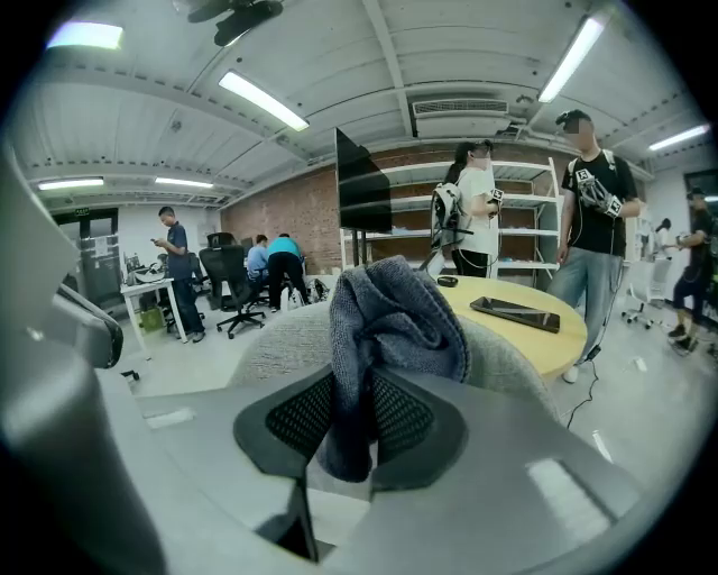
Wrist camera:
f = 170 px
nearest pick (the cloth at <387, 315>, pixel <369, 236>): the cloth at <387, 315>
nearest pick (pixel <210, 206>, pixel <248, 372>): pixel <248, 372>
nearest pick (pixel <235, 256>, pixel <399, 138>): pixel <235, 256>
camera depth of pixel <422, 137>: 1.92 meters
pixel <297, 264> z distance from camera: 2.23 meters
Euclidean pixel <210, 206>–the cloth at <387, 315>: 5.98 meters
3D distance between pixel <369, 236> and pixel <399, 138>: 1.61 meters
